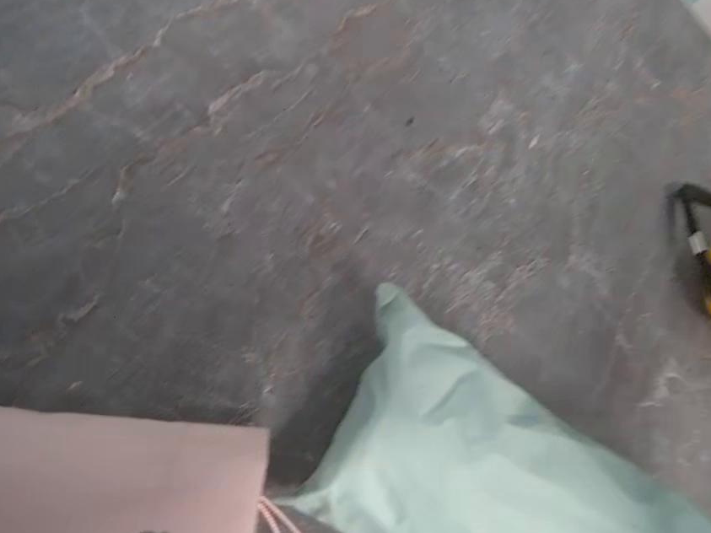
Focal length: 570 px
| point (385, 294) depth | 22 cm. |
| depth diff point (603, 215) - point (45, 338) | 8 cm. |
| spatial distance point (232, 366) to point (45, 338) | 6 cm. |
